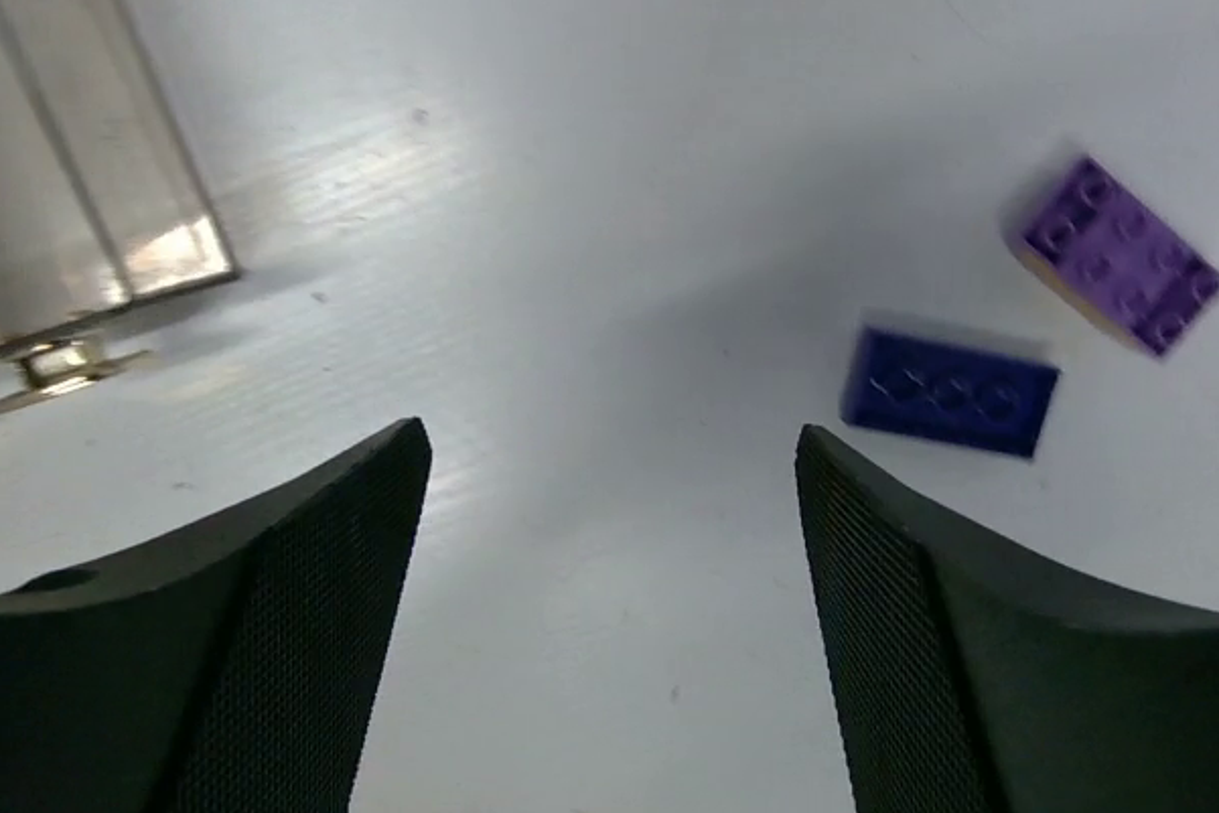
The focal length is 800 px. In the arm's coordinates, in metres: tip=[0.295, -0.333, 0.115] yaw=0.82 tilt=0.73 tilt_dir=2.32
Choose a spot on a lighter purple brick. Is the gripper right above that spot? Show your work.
Lighter purple brick: at (1122, 254)
Going straight down, the gripper lands at: (603, 349)
Error right in the image ≈ 0.155 m
Error up in the image ≈ 0.032 m
Image right, in the arm's axes = (cos(yaw), sin(yaw)) = (cos(0.82), sin(0.82)) = (0.682, 0.731)
Image up, in the arm's axes = (-sin(yaw), cos(yaw)) = (-0.731, 0.682)
Move = error right × image right + error up × image up = 0.155 × (0.682, 0.731) + 0.032 × (-0.731, 0.682) = (0.082, 0.135) m
Goal = tip + move = (0.295, -0.333) + (0.082, 0.135) = (0.377, -0.198) m
Distance to move = √(0.082² + 0.135²) = 0.158 m
Lined up (within 0.02 m)? 0.158 ≥ 0.02, so no
